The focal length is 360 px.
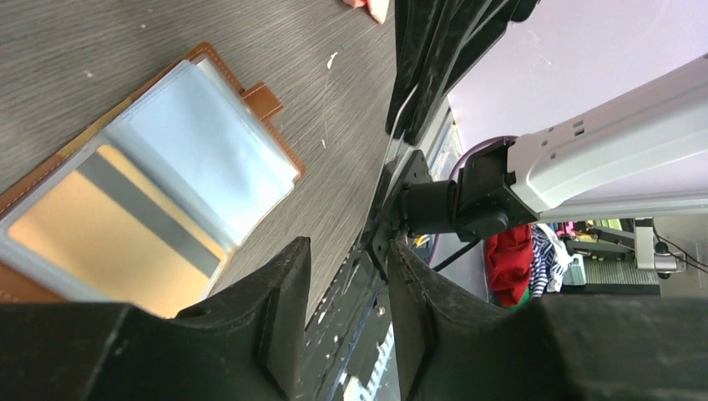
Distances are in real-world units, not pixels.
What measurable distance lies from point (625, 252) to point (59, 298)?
139.7 centimetres

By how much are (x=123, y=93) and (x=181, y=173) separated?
0.049m

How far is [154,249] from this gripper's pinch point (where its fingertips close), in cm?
10.0

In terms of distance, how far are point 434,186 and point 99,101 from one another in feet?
1.055

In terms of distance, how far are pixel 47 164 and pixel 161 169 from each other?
0.046m

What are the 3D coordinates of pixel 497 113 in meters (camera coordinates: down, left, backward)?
(-0.161, -0.259, -0.648)

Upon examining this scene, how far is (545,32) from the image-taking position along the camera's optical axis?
54.4 cm

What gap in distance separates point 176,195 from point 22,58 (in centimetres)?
8.4

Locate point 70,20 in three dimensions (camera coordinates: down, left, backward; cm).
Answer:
(-8.5, 13.3, -16.7)

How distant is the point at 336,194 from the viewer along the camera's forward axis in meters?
0.337

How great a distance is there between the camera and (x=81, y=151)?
0.513ft

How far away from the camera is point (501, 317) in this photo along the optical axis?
0.138 feet

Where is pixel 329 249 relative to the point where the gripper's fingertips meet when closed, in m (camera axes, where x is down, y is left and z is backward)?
(0.023, 0.019, -0.169)

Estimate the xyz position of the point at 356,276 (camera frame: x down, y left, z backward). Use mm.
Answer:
(72, -2, -350)

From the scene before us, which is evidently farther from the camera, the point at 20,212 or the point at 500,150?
the point at 500,150

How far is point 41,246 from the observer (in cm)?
13.9

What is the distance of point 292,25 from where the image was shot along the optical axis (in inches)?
12.03

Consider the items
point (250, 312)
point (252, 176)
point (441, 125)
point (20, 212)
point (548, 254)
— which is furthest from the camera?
point (548, 254)

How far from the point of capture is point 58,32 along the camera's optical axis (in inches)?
6.42

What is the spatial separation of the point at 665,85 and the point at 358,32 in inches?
11.20

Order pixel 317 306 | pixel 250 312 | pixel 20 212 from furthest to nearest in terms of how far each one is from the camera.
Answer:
pixel 317 306 → pixel 20 212 → pixel 250 312

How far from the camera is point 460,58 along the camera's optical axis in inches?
6.23

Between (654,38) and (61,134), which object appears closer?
(61,134)

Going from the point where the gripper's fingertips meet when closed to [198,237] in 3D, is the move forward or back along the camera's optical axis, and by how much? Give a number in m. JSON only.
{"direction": "forward", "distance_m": 0.049}

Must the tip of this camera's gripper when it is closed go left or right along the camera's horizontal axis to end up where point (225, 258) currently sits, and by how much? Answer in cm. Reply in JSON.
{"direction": "left", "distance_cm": 7.3}

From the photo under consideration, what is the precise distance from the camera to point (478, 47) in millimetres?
161

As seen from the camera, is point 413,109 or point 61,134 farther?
point 61,134
